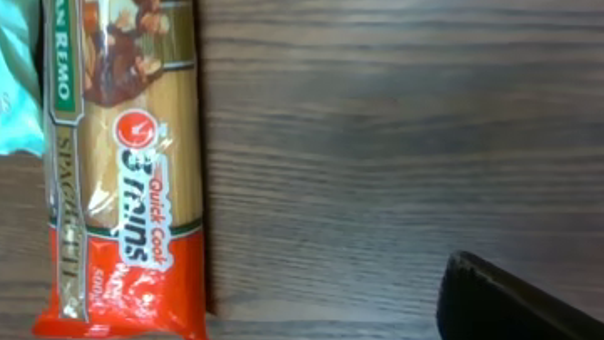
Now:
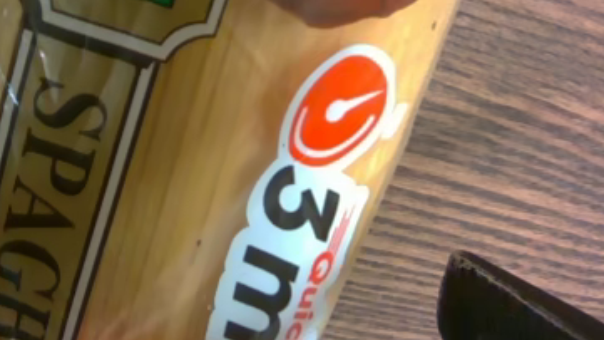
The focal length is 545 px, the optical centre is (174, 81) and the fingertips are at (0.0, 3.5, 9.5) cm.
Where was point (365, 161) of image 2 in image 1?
[158, 145]
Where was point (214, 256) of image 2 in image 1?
[114, 181]
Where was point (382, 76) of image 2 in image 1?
[145, 116]
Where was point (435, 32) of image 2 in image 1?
[166, 98]
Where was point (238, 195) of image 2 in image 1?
[113, 160]
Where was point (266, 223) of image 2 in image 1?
[126, 169]
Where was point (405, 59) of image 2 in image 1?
[153, 109]
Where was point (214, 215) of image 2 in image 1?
[108, 167]
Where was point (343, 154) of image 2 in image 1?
[148, 143]
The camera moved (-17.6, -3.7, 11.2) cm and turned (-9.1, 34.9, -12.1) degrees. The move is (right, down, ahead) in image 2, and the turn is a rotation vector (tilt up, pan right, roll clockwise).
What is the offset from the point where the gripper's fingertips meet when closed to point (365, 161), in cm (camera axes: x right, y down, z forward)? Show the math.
Match in image 1: (158, 145)
Lens distortion: small
Corrected for the turn = (158, 145) rotated by (9.1, -34.9, 12.1) degrees = (-235, 13)
Shift in x = -235 - 365 = -600 px
Pixels from centre = -235 - 174 = -409 px
Depth = (focal length × move right - pixels from centre × move ahead) / shift = (545 × (-17.6) - (-409) × 11.2) / (-600) = (-9592 - (-4580.8)) / (-600) = -5011.2 / (-600) = 8.4 cm
Right of the camera = (x - centre x) × depth / focal length = (365 - 174) × 8.4 / 545 = 2.9 cm
Down from the camera = (y - centre y) × depth / focal length = (161 - 81) × 8.4 / 545 = 1.2 cm
From the fingertips = (right, down, depth) - fingertips = (2.9, 1.2, 8.4) - (0.0, 3.5, 9.5) = (2.9, -2.3, -1.1) cm
Would closing now pinch that exact spot? no
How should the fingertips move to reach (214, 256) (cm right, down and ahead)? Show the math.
Match in image 1: (114, 181)
Lens distortion: small
Corrected for the turn = (114, 181) rotated by (9.1, -34.9, 12.1) degrees = (-314, 46)
Shift in x = -314 - 214 = -528 px
Pixels from centre = -314 - 174 = -488 px
Depth = (focal length × move right - pixels from centre × move ahead) / shift = (545 × (-17.6) - (-488) × 11.2) / (-528) = (-9592 - (-5465.6)) / (-528) = -4126.4 / (-528) = 7.8 cm
Right of the camera = (x - centre x) × depth / focal length = (214 - 174) × 7.8 / 545 = 0.6 cm
Down from the camera = (y - centre y) × depth / focal length = (256 - 81) × 7.8 / 545 = 2.5 cm
From the fingertips = (right, down, depth) - fingertips = (0.6, 2.5, 7.8) - (0.0, 3.5, 9.5) = (0.6, -1.0, -1.7) cm
Would closing now pinch that exact spot? maybe
